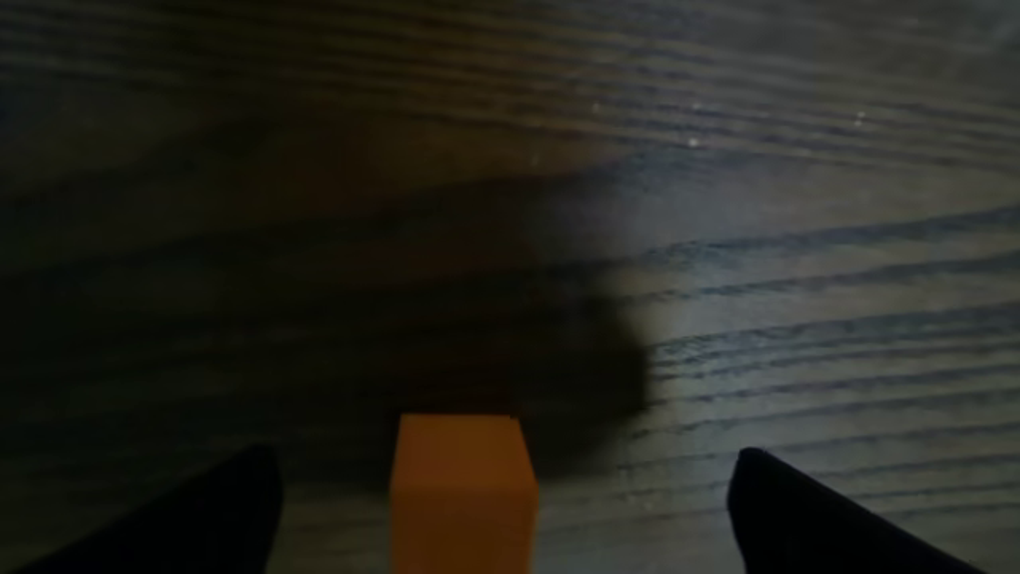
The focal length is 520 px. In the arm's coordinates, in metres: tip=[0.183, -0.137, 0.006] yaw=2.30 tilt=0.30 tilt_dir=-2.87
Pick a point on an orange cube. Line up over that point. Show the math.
Orange cube: pixel (462, 488)
Spot straight below the gripper: (501, 478)
Gap right in the image ≈ -0.007 m
Gap up in the image ≈ 0.005 m
Image right, in the arm's axes = (cos(yaw), sin(yaw)) = (cos(2.30), sin(2.30)) = (-0.666, 0.746)
Image up, in the arm's axes = (-sin(yaw), cos(yaw)) = (-0.746, -0.666)
Move = gap right × image right + gap up × image up = -0.007 × (-0.666, 0.746) + 0.005 × (-0.746, -0.666) = (0.001, -0.009) m
Target = tip + move = (0.183, -0.137) + (0.001, -0.009) = (0.184, -0.146) m
Length of the move = √(0.001² + (-0.009)²) = 0.009 m
Lined up before moving (within 0.02 m)? 0.009 < 0.02, so yes
